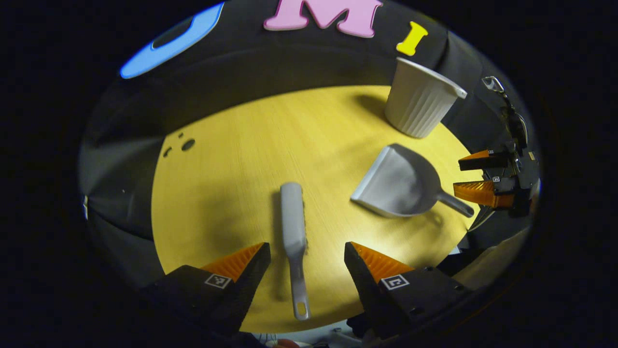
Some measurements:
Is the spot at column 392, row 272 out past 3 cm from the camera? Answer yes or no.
yes
